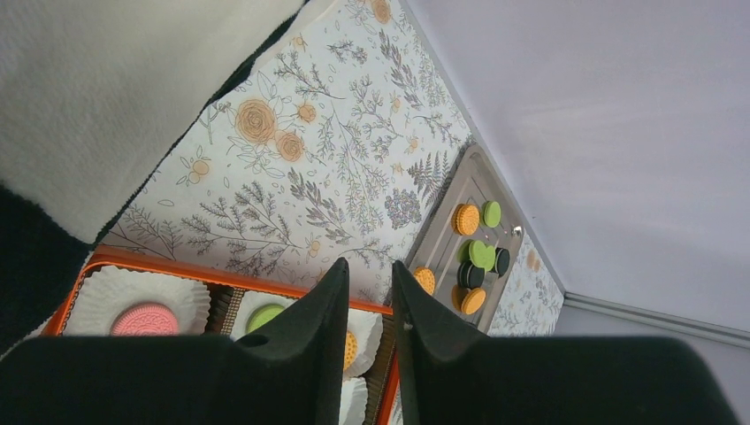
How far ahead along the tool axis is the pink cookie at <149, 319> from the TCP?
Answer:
4.2 centimeters
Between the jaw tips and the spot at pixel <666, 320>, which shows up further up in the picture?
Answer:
the jaw tips
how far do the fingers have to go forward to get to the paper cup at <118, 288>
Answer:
5.2 centimeters
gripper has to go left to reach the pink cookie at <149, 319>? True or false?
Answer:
true
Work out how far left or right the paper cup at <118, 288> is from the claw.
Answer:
left 18.3 centimeters
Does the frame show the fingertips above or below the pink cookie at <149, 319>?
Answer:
above
